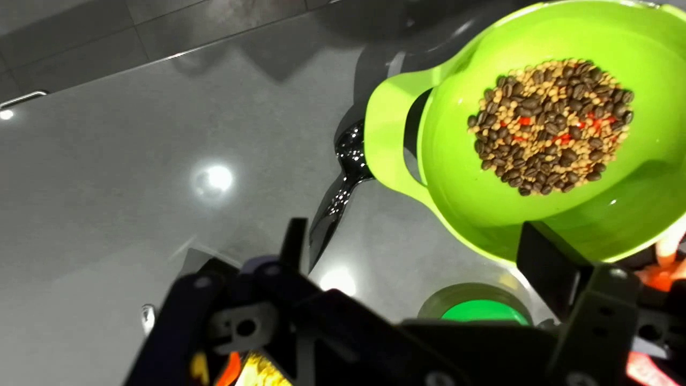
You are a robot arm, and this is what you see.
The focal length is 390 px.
green dish in view = yes
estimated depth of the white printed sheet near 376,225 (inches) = not in frame
